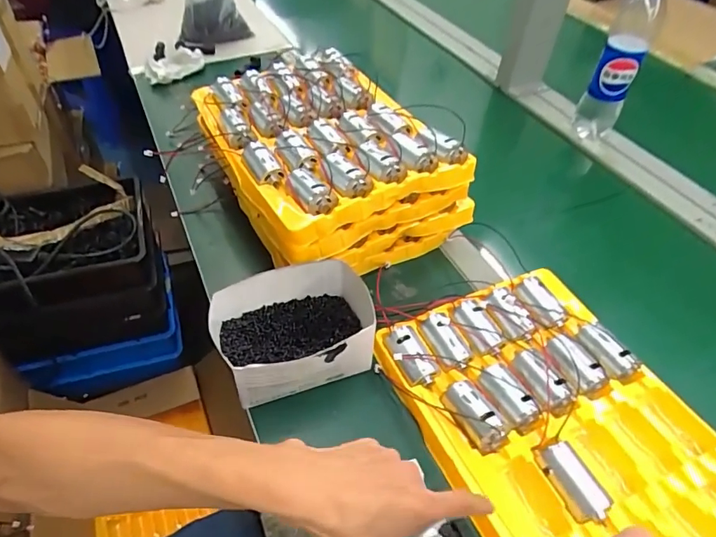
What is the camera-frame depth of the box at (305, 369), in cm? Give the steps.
Opposite edges: (218, 352), (373, 302)
Actual size parallel to the image plane ≈ 16.5 cm
Size in pixels = √((373 - 218)² + (352 - 302)²) = 163 px
Focal length ≈ 470 px
Distance from the camera = focal length × actual size / size in pixels = 470 × 16.5 / 163 = 47.6 cm
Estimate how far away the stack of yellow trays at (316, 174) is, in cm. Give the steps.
Opposite edges: (289, 49), (398, 262)
Actual size parallel to the image plane ≈ 31.2 cm
Size in pixels = √((398 - 289)² + (262 - 49)²) = 239 px
Distance from the camera = focal length × actual size / size in pixels = 470 × 31.2 / 239 = 61.4 cm
